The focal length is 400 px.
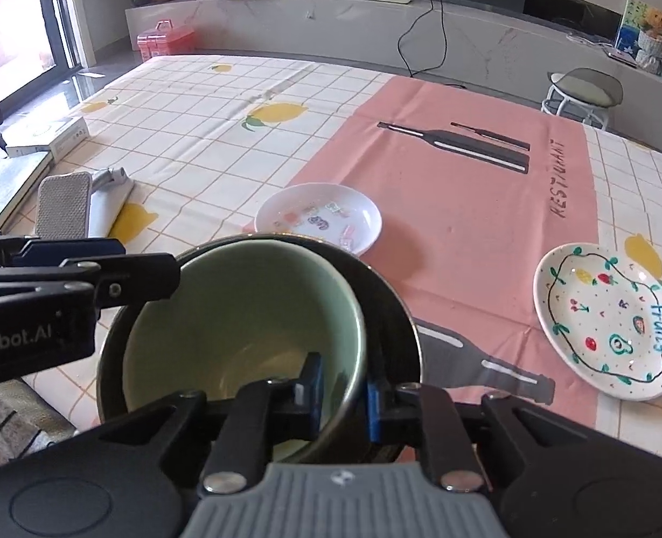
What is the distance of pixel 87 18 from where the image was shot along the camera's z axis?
6.027 ft

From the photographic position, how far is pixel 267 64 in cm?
60.5

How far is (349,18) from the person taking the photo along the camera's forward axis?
154.4cm

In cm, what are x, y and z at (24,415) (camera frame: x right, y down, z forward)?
(-23.1, 10.9, 22.3)

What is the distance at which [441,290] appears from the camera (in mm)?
284

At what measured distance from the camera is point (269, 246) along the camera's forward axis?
0.495ft

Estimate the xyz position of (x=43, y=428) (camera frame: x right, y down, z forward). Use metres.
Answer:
(-0.210, 0.115, 0.221)

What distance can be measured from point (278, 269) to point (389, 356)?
5.4 centimetres

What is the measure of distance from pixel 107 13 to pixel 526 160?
8.932 ft

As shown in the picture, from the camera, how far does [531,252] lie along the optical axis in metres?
0.310

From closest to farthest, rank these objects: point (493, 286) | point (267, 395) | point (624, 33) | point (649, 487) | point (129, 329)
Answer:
point (649, 487), point (267, 395), point (129, 329), point (493, 286), point (624, 33)

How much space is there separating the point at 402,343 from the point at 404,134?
35.1 centimetres

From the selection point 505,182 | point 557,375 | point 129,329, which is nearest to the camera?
point 129,329

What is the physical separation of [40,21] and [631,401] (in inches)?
122.22

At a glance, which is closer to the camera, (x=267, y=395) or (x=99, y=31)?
(x=267, y=395)

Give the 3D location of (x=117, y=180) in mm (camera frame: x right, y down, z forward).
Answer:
(-220, -91, 367)

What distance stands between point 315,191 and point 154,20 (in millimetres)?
2308

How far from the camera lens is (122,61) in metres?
1.974

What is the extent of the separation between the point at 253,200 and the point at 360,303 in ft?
0.784

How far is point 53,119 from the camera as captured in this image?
45.7 centimetres

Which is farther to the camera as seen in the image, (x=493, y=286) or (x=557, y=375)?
(x=493, y=286)

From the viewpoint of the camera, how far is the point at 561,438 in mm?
68

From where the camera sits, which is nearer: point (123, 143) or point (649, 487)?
point (649, 487)
